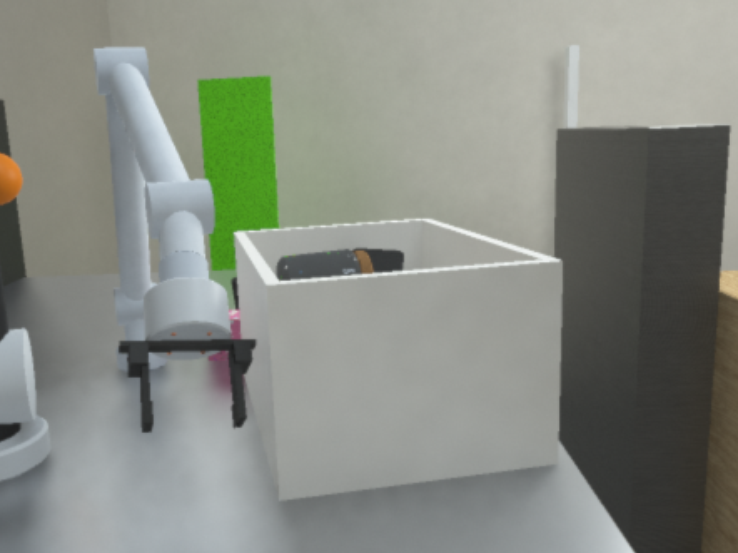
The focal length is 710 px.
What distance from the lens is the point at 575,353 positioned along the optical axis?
241.3 centimetres

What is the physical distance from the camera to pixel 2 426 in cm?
76.3

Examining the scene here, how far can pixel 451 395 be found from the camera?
729 mm

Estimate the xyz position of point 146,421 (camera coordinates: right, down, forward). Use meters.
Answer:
(-0.199, 0.130, 0.618)

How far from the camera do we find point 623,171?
1.938 metres

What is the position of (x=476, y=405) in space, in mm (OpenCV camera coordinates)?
(109, 131, 739)

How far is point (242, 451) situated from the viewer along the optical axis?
812 mm

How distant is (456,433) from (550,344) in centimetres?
13.2

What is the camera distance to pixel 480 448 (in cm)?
74.9

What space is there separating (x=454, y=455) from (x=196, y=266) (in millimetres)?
329

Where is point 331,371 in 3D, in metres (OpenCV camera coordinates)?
(-0.037, 0.093, 0.691)

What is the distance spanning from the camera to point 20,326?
139.1 cm

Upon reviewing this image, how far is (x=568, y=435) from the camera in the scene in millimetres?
2522

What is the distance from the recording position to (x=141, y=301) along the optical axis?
42.69 inches
